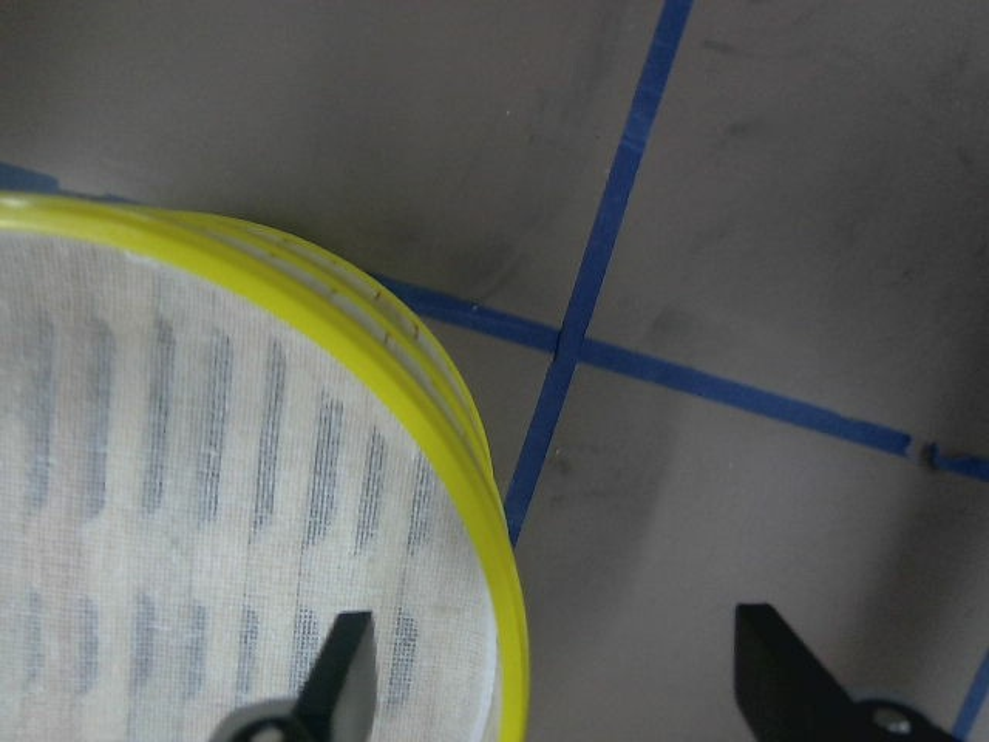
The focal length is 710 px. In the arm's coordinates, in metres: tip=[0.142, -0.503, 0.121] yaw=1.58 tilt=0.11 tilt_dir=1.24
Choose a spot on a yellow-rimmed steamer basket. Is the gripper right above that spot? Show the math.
Yellow-rimmed steamer basket: pixel (244, 452)
Going straight down, the gripper lands at: (495, 478)
Error right in the image ≈ -0.074 m
Error up in the image ≈ 0.036 m
Image right, in the arm's axes = (cos(yaw), sin(yaw)) = (cos(1.58), sin(1.58)) = (-0.009, 1.000)
Image up, in the arm's axes = (-sin(yaw), cos(yaw)) = (-1.000, -0.009)
Move = error right × image right + error up × image up = -0.074 × (-0.009, 1.000) + 0.036 × (-1.000, -0.009) = (-0.035, -0.074) m
Target = tip + move = (0.142, -0.503) + (-0.035, -0.074) = (0.107, -0.577) m
Distance to move = √((-0.035)² + (-0.074)²) = 0.082 m
Lined up (within 0.02 m)? 0.082 ≥ 0.02, so no
